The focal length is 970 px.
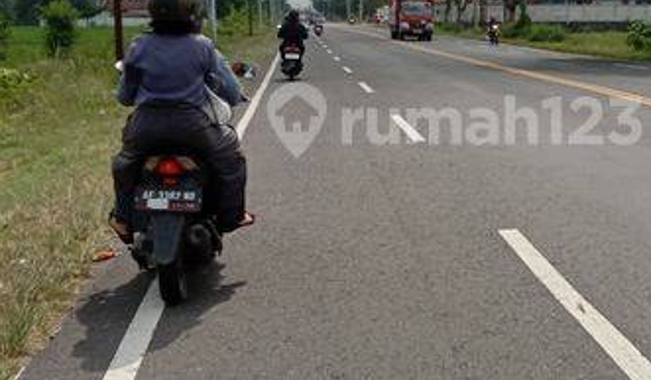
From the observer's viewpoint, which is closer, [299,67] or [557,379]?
[557,379]

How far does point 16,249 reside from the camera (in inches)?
272

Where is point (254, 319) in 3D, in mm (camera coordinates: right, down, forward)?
(-374, 701, 5420)

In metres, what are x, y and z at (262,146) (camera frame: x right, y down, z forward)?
(-0.78, -0.55, 12.37)

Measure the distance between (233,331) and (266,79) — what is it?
19705 millimetres

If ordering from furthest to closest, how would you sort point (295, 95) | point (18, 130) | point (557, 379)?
point (295, 95), point (18, 130), point (557, 379)

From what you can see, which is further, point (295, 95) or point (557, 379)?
point (295, 95)

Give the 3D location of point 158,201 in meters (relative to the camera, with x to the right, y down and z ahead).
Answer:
(-0.94, 0.06, 5.71)

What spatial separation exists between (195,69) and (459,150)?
19.2ft

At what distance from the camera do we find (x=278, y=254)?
6812 mm

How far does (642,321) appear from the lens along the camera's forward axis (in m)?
4.92

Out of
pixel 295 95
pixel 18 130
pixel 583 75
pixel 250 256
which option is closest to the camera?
pixel 250 256

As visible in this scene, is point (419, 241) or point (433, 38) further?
point (433, 38)

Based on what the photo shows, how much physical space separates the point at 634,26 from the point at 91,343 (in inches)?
1579

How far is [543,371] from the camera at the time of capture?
4.36 meters

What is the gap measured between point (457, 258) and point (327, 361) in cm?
192

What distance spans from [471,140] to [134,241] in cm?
677

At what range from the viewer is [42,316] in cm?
555

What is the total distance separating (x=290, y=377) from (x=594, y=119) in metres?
10.7

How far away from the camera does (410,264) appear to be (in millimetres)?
6284

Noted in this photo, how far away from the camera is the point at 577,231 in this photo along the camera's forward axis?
22.9ft

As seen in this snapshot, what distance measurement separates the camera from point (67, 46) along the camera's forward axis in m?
38.8

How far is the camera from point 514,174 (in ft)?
31.4
